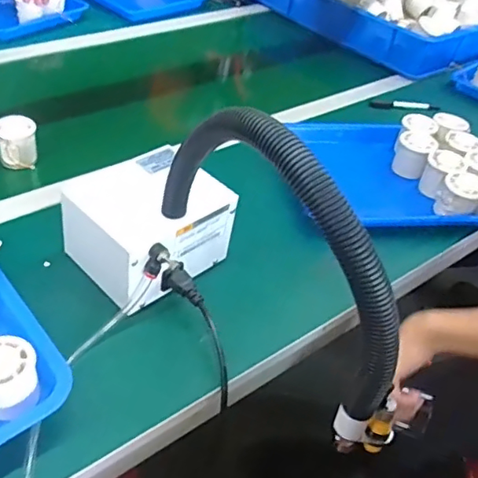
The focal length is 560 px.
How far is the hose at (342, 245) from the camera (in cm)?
49.3
